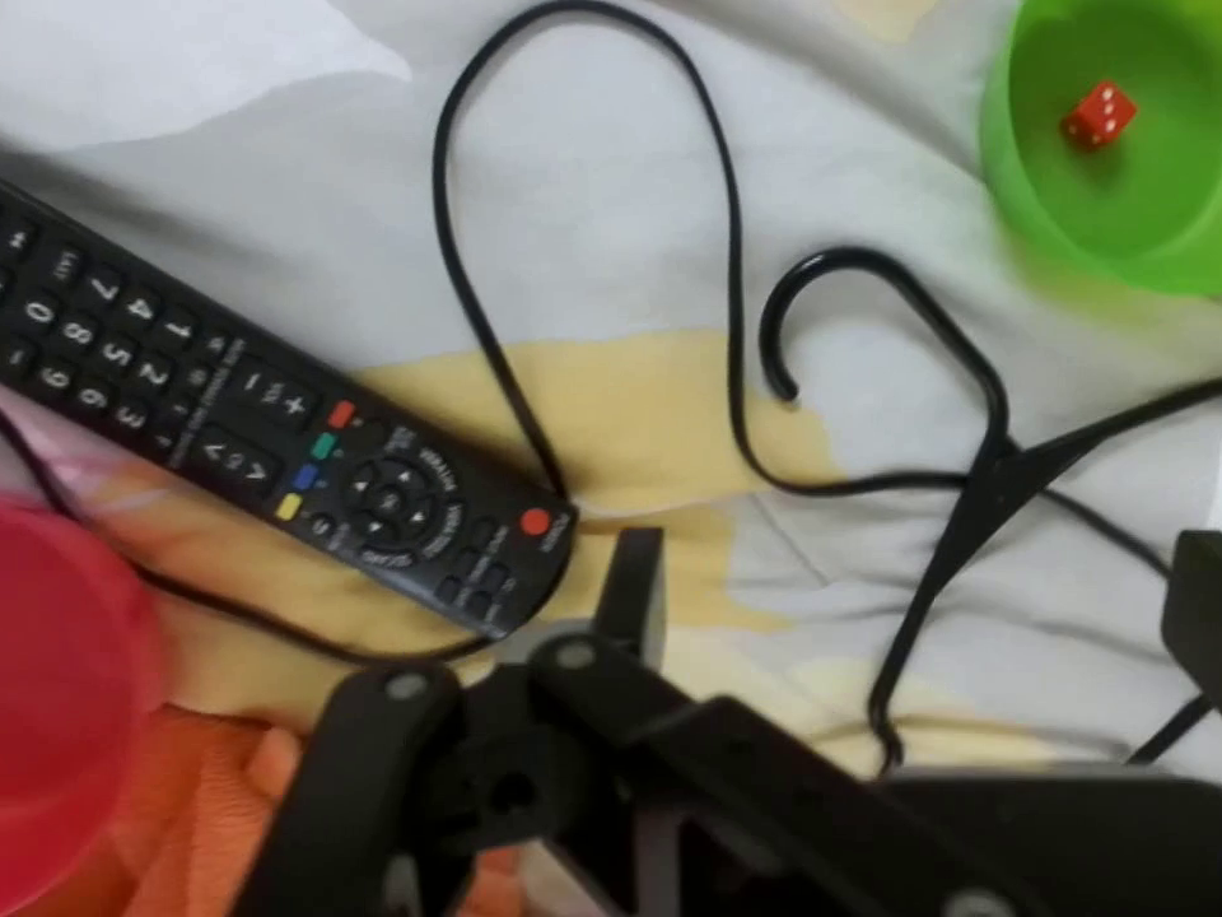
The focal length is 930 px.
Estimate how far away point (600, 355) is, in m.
0.291
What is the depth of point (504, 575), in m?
0.284
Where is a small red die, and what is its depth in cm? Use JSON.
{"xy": [1106, 110], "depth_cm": 30.2}
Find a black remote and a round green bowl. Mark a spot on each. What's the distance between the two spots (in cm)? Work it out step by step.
Black remote: pixel (49, 310), depth ≈ 25.4 cm
Round green bowl: pixel (1185, 208), depth ≈ 32.4 cm
Offset across the image ≈ 34.6 cm
Depth offset = 32.4 - 25.4 = 7.0 cm
Straight-line distance = √(offset across the image² + depth offset²) = √(34.6² + 7.0²) = 35.3 cm
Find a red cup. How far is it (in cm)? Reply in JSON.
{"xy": [37, 625], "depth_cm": 27.3}
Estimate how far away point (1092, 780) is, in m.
0.096
